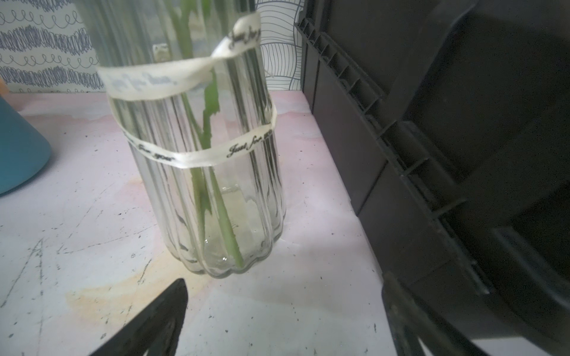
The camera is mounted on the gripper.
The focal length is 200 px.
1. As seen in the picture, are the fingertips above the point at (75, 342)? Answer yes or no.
yes
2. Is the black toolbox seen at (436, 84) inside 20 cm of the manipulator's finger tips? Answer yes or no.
yes
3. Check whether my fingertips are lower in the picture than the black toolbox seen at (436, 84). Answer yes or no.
yes
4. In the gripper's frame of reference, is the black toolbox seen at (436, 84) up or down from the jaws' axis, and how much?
up by 8.0 cm
